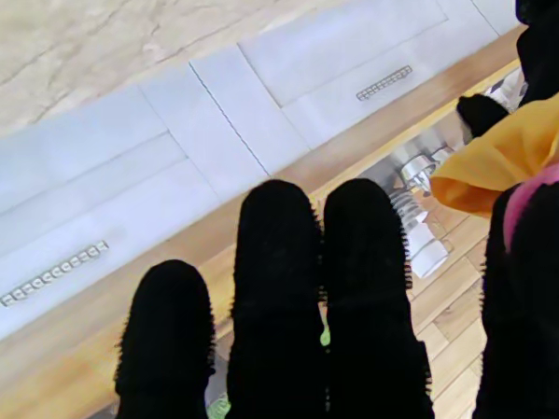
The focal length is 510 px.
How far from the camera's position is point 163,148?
17.87 inches

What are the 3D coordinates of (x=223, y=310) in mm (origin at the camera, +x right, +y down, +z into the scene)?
(-44, 84, 432)

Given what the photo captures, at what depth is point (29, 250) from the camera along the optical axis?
0.406m

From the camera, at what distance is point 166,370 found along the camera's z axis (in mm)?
110

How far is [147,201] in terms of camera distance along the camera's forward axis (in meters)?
0.441

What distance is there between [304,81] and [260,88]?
4.5 cm

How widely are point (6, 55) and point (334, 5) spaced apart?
1.021ft

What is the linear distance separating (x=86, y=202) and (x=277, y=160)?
160 millimetres

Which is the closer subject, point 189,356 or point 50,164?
point 189,356

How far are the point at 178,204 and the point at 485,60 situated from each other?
391 mm

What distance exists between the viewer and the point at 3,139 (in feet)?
1.368

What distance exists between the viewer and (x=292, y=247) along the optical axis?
0.105 meters

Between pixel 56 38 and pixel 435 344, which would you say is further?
pixel 435 344

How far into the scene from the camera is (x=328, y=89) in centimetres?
51.6

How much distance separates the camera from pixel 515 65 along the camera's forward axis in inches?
23.19

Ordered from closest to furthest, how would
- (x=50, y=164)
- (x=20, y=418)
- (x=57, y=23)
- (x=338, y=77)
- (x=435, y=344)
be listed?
(x=57, y=23)
(x=20, y=418)
(x=50, y=164)
(x=435, y=344)
(x=338, y=77)

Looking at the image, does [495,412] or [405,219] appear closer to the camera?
[495,412]

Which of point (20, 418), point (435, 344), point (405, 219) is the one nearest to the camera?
point (20, 418)

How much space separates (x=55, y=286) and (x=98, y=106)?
14.4cm

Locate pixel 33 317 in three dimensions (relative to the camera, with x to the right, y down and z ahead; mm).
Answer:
(-172, 79, 396)

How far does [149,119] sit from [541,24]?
0.349 m

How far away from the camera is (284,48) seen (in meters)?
0.511

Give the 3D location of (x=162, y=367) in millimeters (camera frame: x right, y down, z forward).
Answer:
(-24, 33, 110)
